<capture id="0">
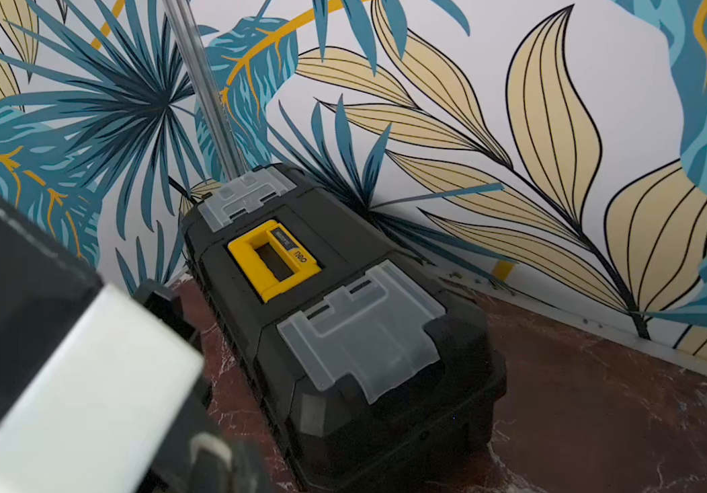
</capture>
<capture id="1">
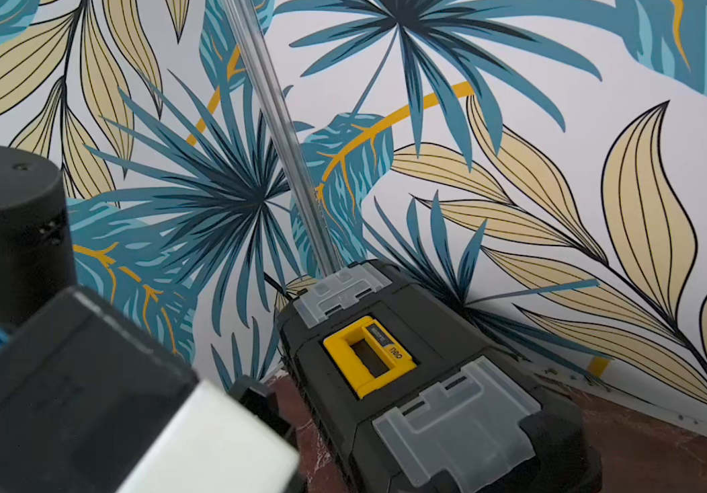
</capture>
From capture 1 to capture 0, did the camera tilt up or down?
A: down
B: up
A
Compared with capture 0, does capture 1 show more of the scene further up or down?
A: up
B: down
A
